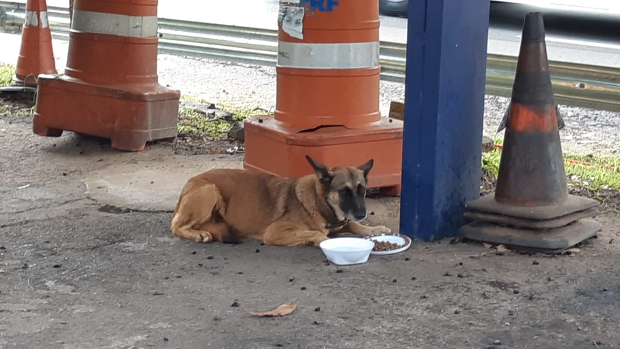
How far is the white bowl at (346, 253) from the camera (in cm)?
529.7
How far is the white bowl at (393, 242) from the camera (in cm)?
562.9
